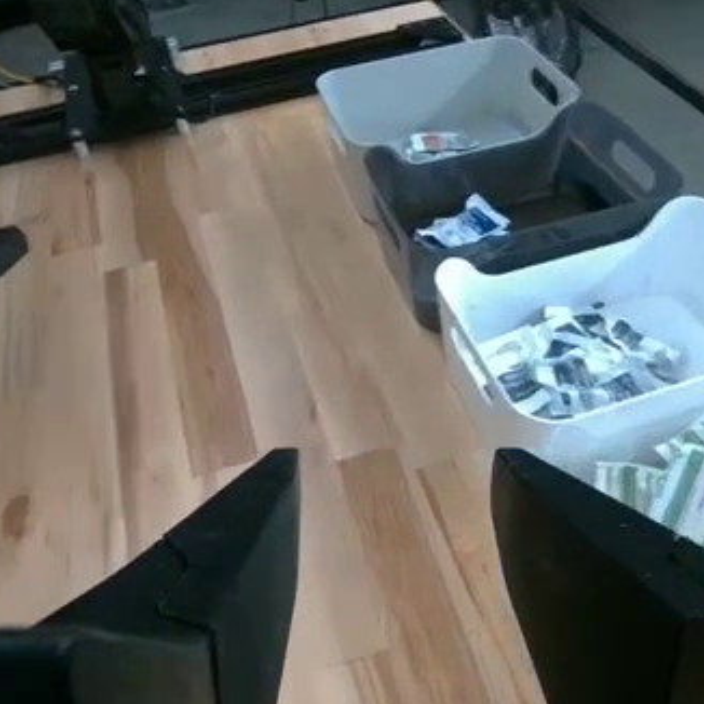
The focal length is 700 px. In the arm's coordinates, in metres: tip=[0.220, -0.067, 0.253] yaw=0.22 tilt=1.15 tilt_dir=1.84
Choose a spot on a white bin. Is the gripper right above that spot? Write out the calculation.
White bin: pixel (668, 277)
Going straight down, the gripper lands: below the image
Offset right in the image ≈ 0.194 m
Offset up in the image ≈ 0.316 m
Image right, in the arm's axes = (cos(yaw), sin(yaw)) = (cos(0.22), sin(0.22)) = (0.976, 0.218)
Image up, in the arm's axes = (-sin(yaw), cos(yaw)) = (-0.218, 0.976)
Move = offset right × image right + offset up × image up = 0.194 × (0.976, 0.218) + 0.316 × (-0.218, 0.976) = (0.120, 0.351) m
New position = tip + move = (0.220, -0.067) + (0.120, 0.351) = (0.340, 0.284) m
Distance to move = √(0.120² + 0.351²) = 0.371 m
Lined up (within 0.02 m)? 0.371 ≥ 0.02, so no
